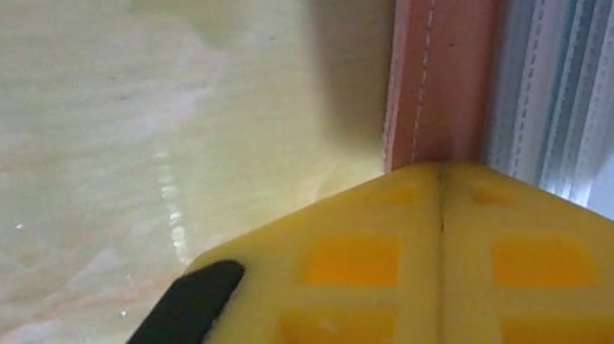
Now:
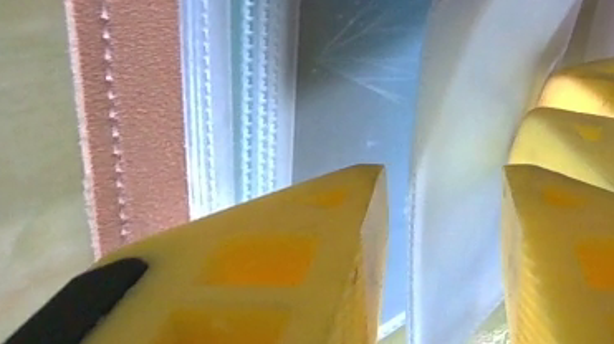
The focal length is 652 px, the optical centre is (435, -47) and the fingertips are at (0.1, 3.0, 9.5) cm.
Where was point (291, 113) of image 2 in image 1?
[612, 90]
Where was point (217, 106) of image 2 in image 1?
[539, 77]
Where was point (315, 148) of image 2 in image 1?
out of view
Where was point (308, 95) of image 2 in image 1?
out of view
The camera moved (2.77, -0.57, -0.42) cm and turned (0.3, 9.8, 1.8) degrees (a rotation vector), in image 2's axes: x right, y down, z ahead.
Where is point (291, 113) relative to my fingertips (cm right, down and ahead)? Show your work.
In image 1: (612, 90)
Lens distortion: small
With the camera's turn undone = (612, 90) rotated by (-0.3, -9.8, -1.8) degrees = (501, 86)
Disparity in x = 501 - 291 = 210 px
Pixels from centre = 501 - 435 = 66 px
Depth = (focal length · move right - pixels from centre · move ahead) / disparity = (652 · 2.77 - 66 · (-0.42)) / 210 = (1806.04 - (-27.72)) / 210 = 1833.76 / 210 = 8.7 cm
Right of the camera = (x - centre x) · depth / focal length = (291 - 435) · 8.7 / 652 = -1.9 cm
Down from the camera = (y - centre y) · depth / focal length = (113 - (-47)) · 8.7 / 652 = 2.1 cm
From the fingertips = (right, down, depth) - fingertips = (-1.9, 2.1, 8.7) - (0.1, 3.0, 9.5) = (-2.0, -0.9, -0.8) cm
Between the fingers? maybe
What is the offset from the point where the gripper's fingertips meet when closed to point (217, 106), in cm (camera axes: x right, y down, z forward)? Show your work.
In image 1: (539, 77)
Lens distortion: small
With the camera's turn undone = (539, 77) rotated by (-0.3, -9.8, -1.8) degrees = (431, 77)
Disparity in x = 431 - 217 = 214 px
Pixels from centre = 431 - 435 = -4 px
Depth = (focal length · move right - pixels from centre · move ahead) / disparity = (652 · 2.77 - (-4) · (-0.42)) / 214 = (1806.04 - 1.68) / 214 = 1804.36 / 214 = 8.4 cm
Right of the camera = (x - centre x) · depth / focal length = (217 - 435) · 8.4 / 652 = -2.8 cm
Down from the camera = (y - centre y) · depth / focal length = (106 - (-47)) · 8.4 / 652 = 2.0 cm
From the fingertips = (right, down, depth) - fingertips = (-2.8, 2.0, 8.4) - (0.1, 3.0, 9.5) = (-2.9, -1.0, -1.1) cm
Between the fingers? maybe
